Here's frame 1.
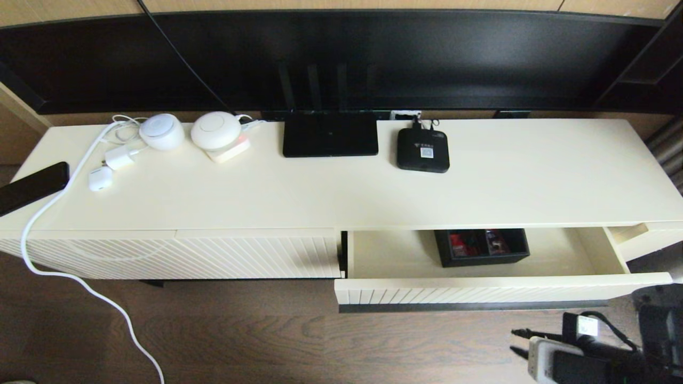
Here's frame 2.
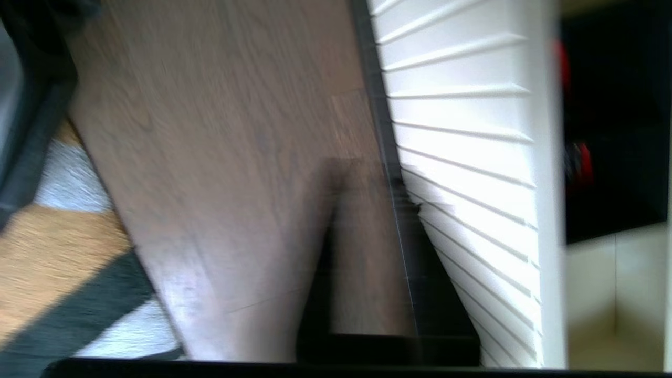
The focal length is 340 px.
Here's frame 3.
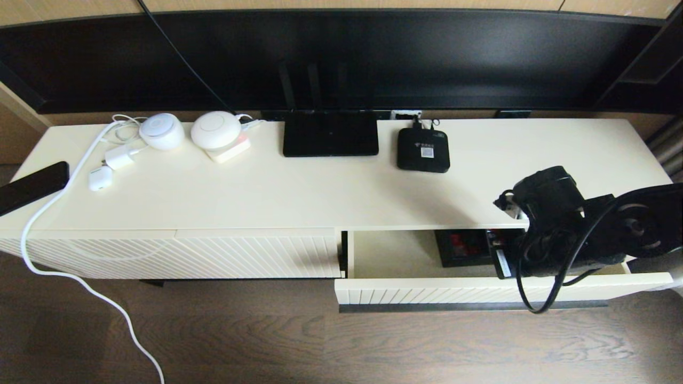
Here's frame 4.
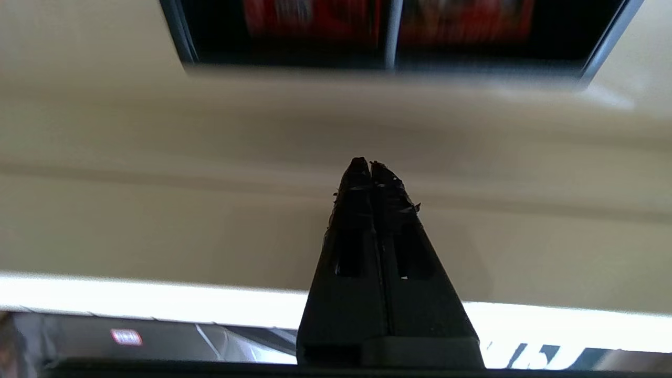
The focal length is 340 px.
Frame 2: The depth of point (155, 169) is 50 cm.
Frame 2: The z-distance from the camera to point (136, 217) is 50 cm.
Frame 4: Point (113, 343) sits 41 cm from the camera.
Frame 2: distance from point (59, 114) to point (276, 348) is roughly 50 cm
